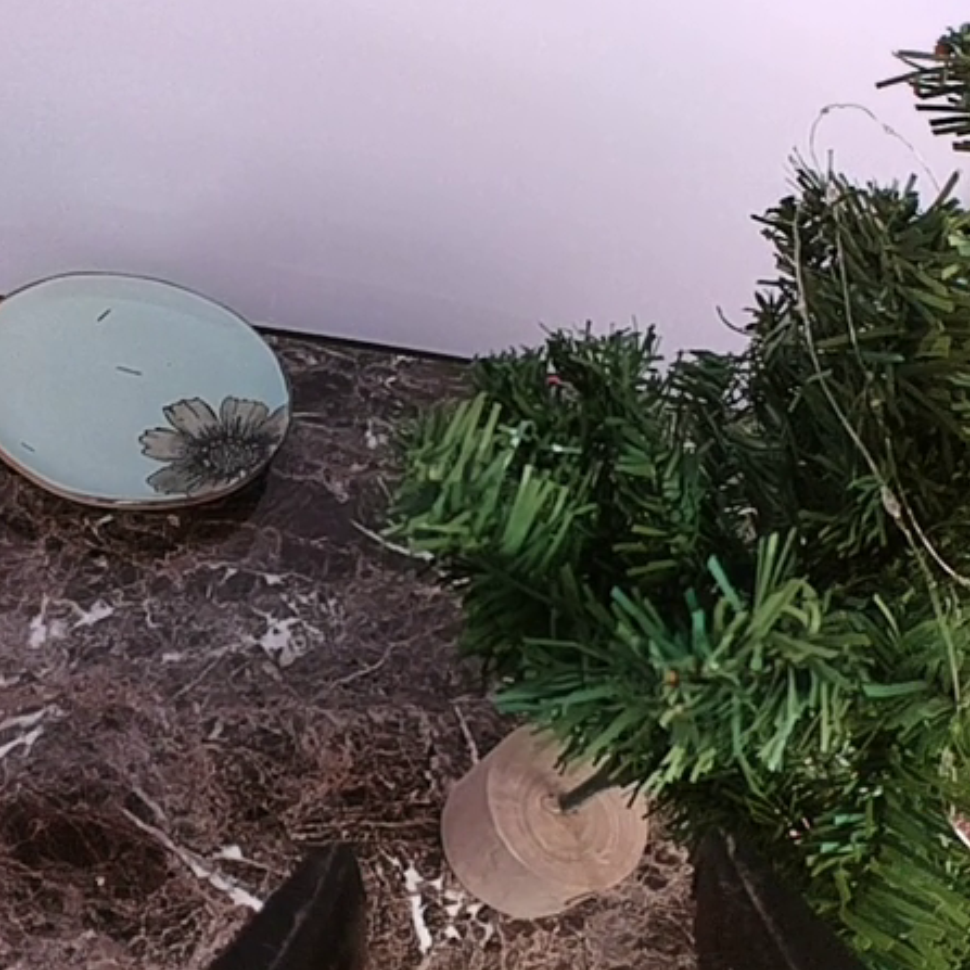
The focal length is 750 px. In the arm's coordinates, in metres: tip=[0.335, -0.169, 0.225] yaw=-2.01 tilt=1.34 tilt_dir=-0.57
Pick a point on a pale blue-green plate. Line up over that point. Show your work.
Pale blue-green plate: pixel (98, 383)
Spot straight below the gripper: below the picture
Gap right in the picture ≈ -0.167 m
Gap up in the picture ≈ 0.293 m
Picture right, in the arm's axes = (cos(yaw), sin(yaw)) = (cos(-2.01), sin(-2.01)) = (-0.425, -0.905)
Picture up, in the arm's axes = (-sin(yaw), cos(yaw)) = (0.905, -0.425)
Move = gap right × picture right + gap up × picture up = -0.167 × (-0.425, -0.905) + 0.293 × (0.905, -0.425) = (0.336, 0.027) m
Target = tip + move = (0.335, -0.169) + (0.336, 0.027) = (0.671, -0.142) m
Length of the move = √(0.336² + 0.027²) = 0.337 m
Lined up already (within 0.02 m)? 0.337 ≥ 0.02, so no
